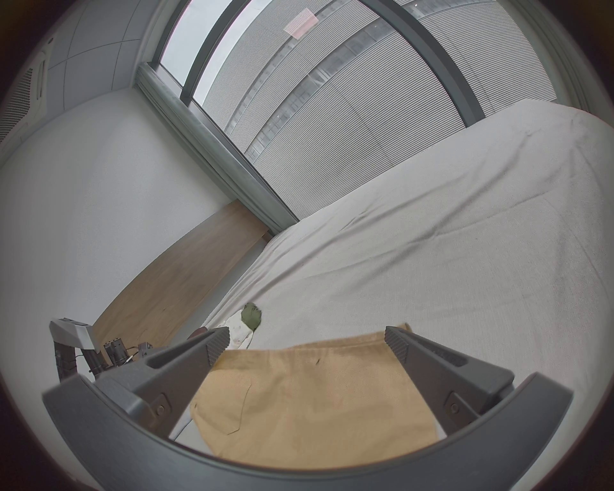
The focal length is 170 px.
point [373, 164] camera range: 88.6 cm
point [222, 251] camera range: 109.0 cm
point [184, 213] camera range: 104.4 cm
